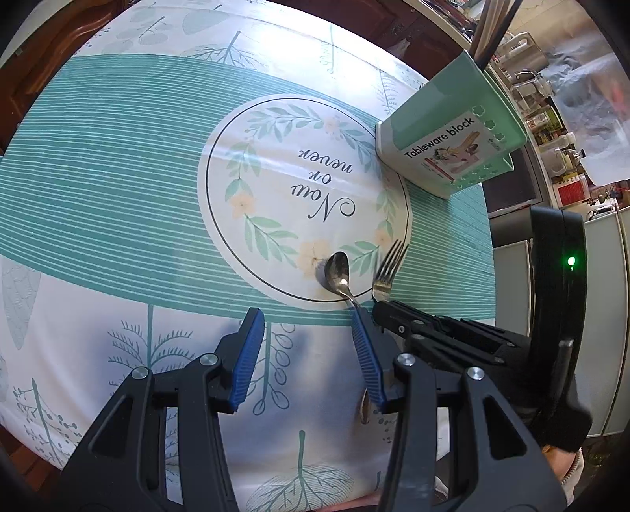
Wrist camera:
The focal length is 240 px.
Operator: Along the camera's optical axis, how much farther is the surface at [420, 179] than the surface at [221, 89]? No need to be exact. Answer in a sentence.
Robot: The camera's distance to the surface at [420, 179] is greater than its distance to the surface at [221, 89] by 7 centimeters.
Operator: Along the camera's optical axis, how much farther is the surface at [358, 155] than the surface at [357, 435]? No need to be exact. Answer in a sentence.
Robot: The camera's distance to the surface at [358, 155] is greater than its distance to the surface at [357, 435] by 6 centimeters.
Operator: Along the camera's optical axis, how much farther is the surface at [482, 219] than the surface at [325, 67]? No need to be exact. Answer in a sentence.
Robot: The camera's distance to the surface at [482, 219] is greater than its distance to the surface at [325, 67] by 9 centimeters.
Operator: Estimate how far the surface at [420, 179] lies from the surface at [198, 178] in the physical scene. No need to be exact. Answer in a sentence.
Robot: The vector from the surface at [198, 178] to the surface at [420, 179] has a length of 23 centimeters.
